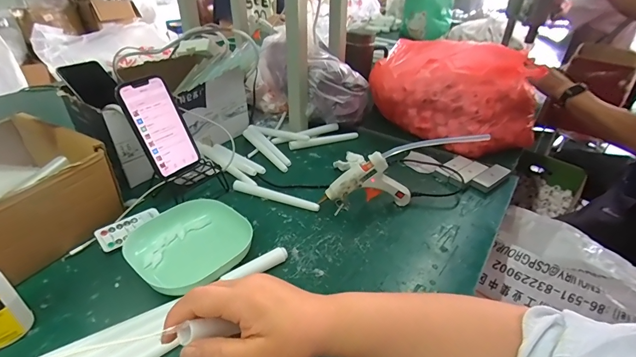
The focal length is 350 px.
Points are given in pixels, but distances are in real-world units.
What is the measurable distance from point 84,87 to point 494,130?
88.2 cm

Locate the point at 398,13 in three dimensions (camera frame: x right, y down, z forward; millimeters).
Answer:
(433, -886, 1859)

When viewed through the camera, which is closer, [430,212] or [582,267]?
[430,212]

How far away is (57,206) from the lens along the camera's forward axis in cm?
45.7

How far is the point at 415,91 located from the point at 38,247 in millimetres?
656

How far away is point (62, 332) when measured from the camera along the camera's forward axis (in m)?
0.381

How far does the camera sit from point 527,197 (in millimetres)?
1315

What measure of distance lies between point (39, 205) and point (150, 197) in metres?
0.155

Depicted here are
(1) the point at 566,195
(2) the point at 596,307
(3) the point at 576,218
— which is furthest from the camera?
(1) the point at 566,195

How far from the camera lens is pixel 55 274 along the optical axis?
0.445 meters

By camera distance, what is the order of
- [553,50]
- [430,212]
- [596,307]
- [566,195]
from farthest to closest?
[553,50] → [566,195] → [596,307] → [430,212]

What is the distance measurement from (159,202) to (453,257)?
468mm

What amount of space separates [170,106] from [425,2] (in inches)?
48.49

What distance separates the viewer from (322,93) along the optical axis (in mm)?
725

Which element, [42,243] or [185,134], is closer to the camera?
[42,243]

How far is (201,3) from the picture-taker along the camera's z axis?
1945 millimetres

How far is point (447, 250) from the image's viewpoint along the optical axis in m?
0.486

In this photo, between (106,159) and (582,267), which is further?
(582,267)

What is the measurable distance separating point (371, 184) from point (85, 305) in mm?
399

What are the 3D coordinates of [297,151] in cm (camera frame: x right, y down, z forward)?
(-4.1, -5.4, 71.1)

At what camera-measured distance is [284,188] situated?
0.600 meters

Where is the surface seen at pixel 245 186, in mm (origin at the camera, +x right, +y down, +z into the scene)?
(-123, 14, 589)

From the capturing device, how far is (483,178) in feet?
2.031
